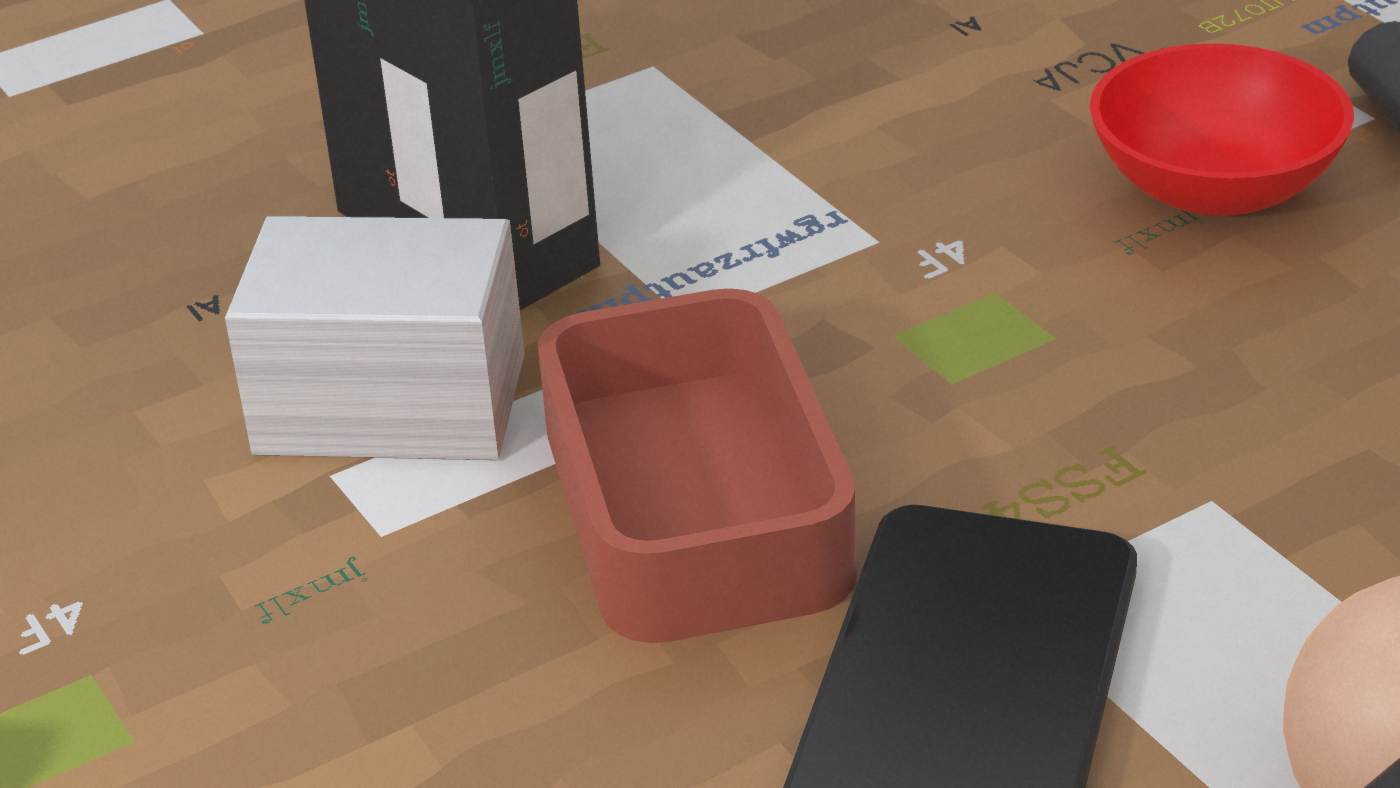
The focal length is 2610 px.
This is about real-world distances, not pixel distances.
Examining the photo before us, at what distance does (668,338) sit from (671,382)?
0.051ft

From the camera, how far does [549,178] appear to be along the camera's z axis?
0.77 meters

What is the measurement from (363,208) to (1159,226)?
0.25 m

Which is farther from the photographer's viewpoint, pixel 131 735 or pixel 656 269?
pixel 656 269

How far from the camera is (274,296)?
27.96 inches

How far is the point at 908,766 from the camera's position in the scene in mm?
614

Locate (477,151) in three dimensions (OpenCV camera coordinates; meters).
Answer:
(-0.064, -0.070, 0.751)

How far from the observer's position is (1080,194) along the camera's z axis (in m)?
0.82

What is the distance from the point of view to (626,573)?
65.2 centimetres

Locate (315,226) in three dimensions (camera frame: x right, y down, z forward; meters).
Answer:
(-0.109, -0.047, 0.737)

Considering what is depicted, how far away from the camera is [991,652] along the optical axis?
0.64m

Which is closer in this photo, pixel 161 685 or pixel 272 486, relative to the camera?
pixel 161 685

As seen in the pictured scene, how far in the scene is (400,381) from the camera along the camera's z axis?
0.71 metres

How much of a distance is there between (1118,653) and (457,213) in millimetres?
246

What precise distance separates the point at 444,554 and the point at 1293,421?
237 mm

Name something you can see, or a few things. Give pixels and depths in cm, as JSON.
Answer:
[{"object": "bowl", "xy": [1220, 125], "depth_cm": 83.7}, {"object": "tray", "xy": [696, 460], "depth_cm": 71.9}]

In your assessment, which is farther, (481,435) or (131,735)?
(481,435)

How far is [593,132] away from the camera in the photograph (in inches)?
34.06
